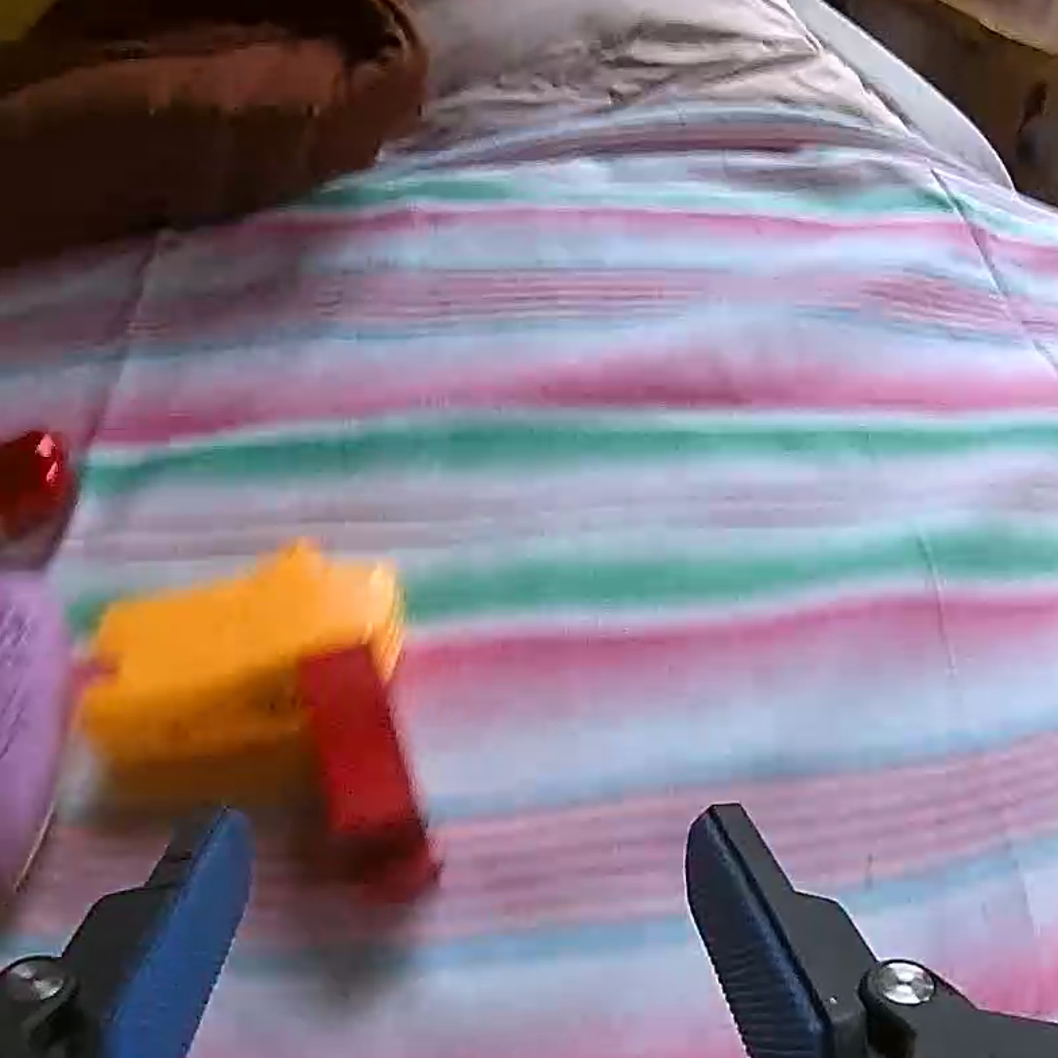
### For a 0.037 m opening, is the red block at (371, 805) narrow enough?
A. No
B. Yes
B

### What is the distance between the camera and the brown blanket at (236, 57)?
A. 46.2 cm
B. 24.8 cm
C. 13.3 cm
B

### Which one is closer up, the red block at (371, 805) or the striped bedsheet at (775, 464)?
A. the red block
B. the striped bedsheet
A

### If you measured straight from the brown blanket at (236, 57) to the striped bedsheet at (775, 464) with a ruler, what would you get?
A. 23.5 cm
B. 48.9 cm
A

